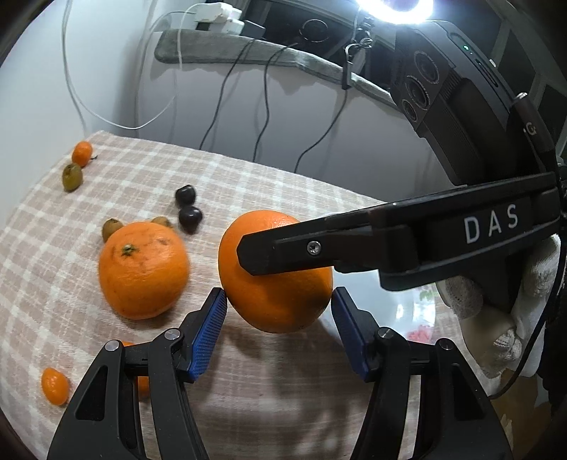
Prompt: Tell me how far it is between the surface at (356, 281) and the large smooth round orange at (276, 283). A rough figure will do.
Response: ~16 centimetres

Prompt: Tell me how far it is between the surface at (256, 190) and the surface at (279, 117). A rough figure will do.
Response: ~26 centimetres

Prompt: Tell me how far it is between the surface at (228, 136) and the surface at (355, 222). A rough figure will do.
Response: ~49 centimetres

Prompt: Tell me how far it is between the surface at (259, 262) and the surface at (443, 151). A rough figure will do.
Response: ~12 centimetres

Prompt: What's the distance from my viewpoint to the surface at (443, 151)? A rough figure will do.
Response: 10 centimetres or so.

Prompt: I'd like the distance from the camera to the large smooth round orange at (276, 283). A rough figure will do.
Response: Depth: 10 centimetres.

